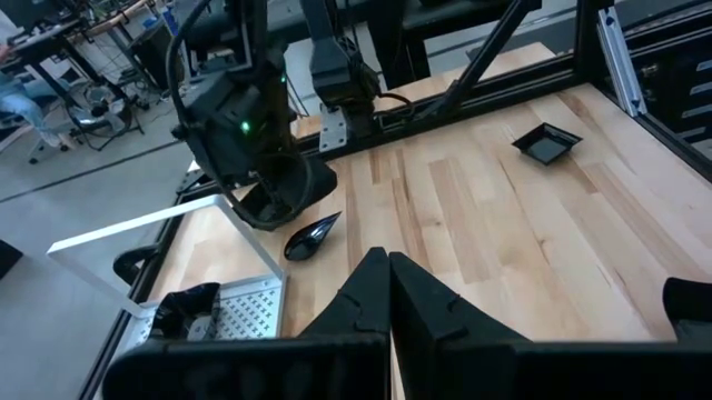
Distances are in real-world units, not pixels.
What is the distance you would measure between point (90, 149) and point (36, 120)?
51.4cm

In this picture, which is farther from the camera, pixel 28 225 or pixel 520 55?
pixel 28 225

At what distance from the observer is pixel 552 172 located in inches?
17.76

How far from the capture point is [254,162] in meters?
0.336

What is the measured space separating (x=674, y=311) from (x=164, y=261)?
0.635 meters

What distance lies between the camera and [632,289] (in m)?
0.326

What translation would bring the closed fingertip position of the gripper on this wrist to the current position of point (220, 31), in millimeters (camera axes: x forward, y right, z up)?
(200, -130, 168)

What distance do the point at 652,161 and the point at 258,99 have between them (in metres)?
0.444

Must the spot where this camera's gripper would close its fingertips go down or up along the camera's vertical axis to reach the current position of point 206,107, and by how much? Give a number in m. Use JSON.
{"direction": "up", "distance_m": 0.096}

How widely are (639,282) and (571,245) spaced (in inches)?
2.60

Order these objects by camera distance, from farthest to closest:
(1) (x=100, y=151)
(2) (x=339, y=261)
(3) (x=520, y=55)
(1) (x=100, y=151), (3) (x=520, y=55), (2) (x=339, y=261)

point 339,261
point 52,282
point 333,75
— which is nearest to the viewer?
point 339,261

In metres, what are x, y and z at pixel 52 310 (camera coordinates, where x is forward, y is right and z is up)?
(2.023, -1.740, -0.613)

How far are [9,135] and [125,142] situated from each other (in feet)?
6.409

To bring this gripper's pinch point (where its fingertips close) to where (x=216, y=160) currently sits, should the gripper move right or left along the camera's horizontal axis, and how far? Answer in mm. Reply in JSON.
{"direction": "left", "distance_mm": 139}

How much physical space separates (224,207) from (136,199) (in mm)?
2617

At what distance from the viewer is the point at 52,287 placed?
217.9 centimetres

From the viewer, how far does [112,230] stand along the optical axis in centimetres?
39.6

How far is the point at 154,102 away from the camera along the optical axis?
3.713m

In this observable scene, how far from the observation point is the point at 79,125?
3.427 metres

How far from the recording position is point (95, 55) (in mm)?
3591

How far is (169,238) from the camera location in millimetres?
606

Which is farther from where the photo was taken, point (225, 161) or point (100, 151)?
point (100, 151)

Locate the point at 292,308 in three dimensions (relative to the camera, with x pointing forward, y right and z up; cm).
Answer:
(43.3, -8.1, -12.7)

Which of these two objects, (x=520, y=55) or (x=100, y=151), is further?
(x=100, y=151)

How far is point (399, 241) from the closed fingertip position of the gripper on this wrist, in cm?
34.6

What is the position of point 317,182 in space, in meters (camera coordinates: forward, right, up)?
(0.408, -0.047, 0.023)
